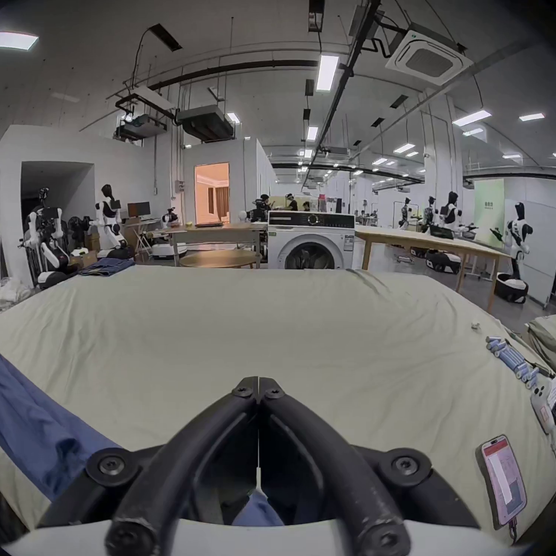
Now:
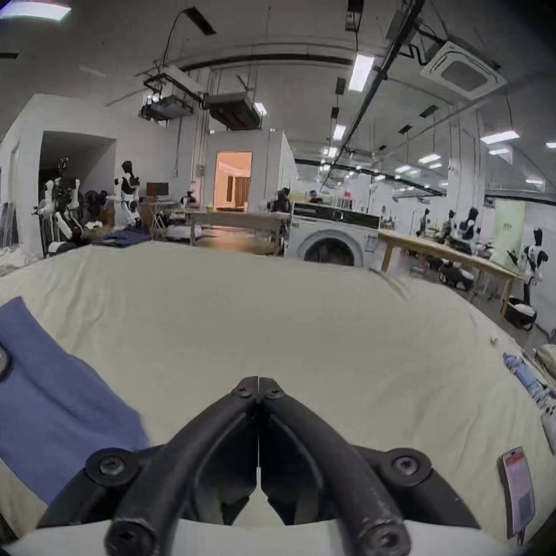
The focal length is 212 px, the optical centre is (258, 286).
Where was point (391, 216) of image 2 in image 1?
[373, 209]
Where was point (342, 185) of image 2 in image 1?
[321, 184]
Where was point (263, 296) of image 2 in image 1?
[239, 311]
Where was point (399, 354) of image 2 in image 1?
[368, 354]
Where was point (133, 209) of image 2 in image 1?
[117, 232]
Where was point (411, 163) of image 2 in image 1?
[387, 154]
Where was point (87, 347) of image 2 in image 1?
[83, 379]
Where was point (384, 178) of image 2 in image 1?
[362, 172]
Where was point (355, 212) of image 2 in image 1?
[329, 214]
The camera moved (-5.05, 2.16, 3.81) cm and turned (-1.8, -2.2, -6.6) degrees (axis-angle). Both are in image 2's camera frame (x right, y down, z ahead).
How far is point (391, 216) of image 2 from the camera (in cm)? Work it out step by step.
Match in image 1: (373, 209)
Lens distortion: too large to triangulate
Estimated depth: about 623.0 cm
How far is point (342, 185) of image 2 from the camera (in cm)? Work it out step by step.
Match in image 1: (321, 184)
Lens distortion: too large to triangulate
Estimated depth: about 683.2 cm
